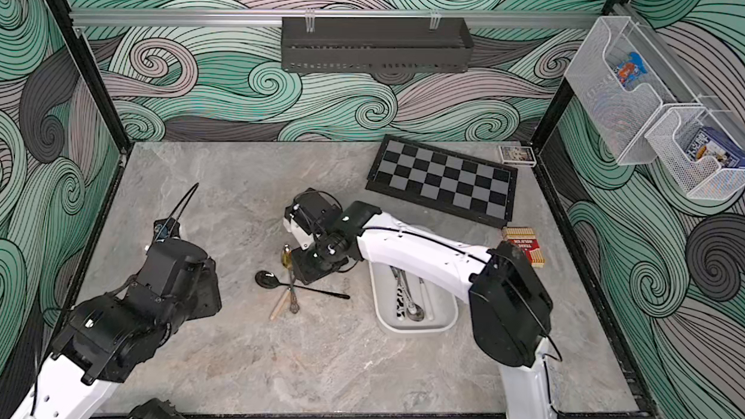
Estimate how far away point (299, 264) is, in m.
0.790
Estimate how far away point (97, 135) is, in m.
1.157
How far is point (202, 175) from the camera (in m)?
1.167
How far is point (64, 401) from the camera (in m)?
0.415
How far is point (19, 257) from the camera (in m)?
0.840
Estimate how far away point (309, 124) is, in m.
1.221
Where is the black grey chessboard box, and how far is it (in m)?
(417, 172), 1.124 m
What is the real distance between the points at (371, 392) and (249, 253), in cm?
39.4
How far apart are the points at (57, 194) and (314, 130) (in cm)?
66.1
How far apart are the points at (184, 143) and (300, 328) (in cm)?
64.4
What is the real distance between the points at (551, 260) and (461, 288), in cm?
60.8
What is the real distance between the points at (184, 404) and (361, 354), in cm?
34.7
